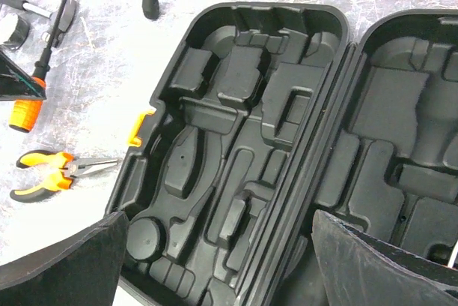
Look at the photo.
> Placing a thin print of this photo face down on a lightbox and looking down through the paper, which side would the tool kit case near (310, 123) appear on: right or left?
Left.
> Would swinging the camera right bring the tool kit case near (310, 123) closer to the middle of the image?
Yes.
